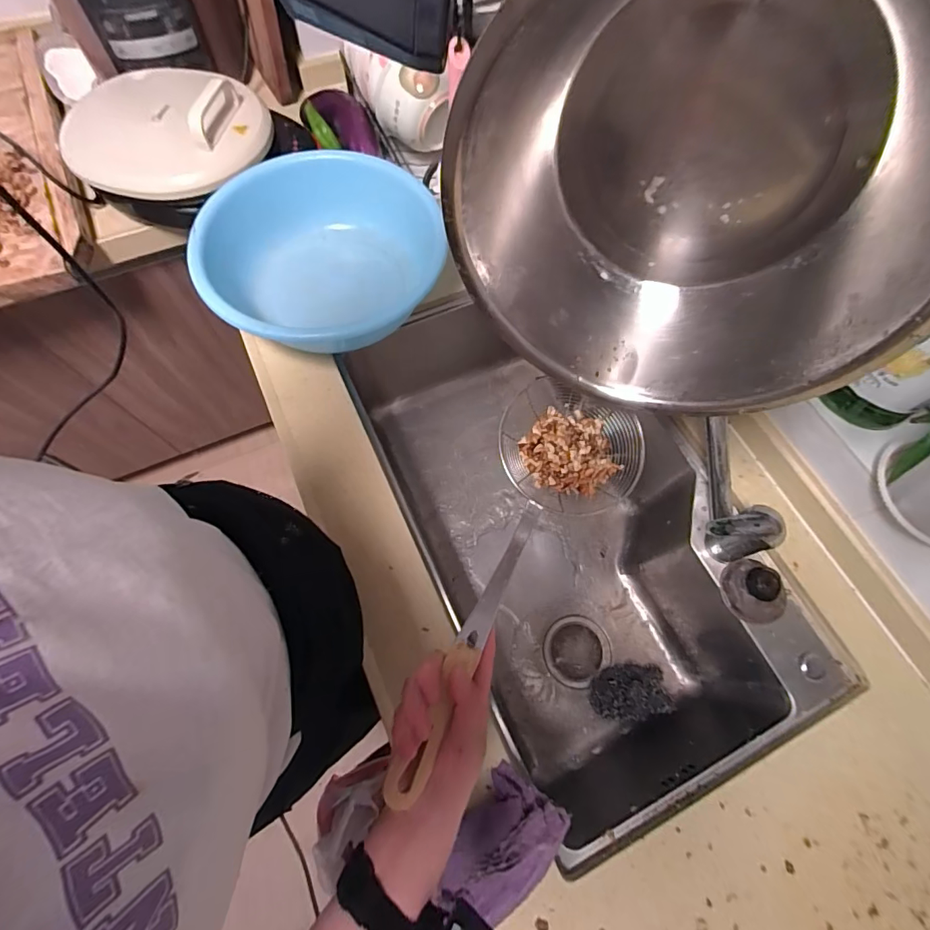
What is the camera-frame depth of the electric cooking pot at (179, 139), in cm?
75.6
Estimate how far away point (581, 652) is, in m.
0.76
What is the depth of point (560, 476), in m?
0.40
